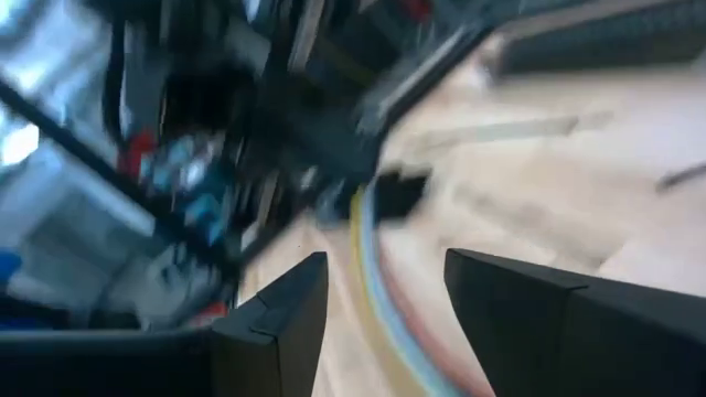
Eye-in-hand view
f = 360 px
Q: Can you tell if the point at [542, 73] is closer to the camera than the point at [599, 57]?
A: no
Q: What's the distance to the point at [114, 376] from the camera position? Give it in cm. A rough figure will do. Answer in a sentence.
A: The depth is 3 cm.
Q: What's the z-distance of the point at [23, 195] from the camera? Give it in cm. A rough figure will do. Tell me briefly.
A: 372 cm or so.
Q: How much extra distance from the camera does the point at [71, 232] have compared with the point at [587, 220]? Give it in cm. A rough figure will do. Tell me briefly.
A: 363 cm.
